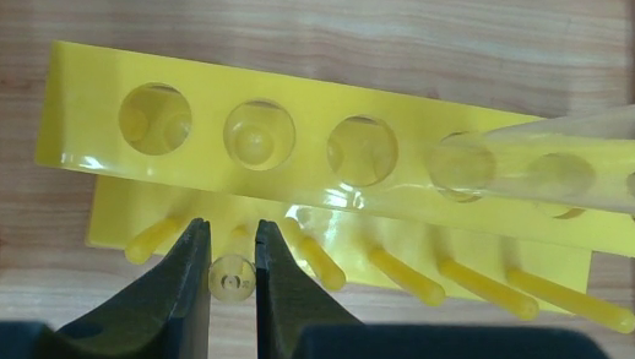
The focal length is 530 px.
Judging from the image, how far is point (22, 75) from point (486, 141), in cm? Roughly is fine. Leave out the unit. 21
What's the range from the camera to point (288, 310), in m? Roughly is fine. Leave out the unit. 0.08
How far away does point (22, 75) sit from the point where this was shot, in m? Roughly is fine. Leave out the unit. 0.23
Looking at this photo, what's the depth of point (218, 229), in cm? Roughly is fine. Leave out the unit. 23
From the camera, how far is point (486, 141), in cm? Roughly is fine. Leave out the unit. 15
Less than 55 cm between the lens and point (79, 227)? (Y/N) Y
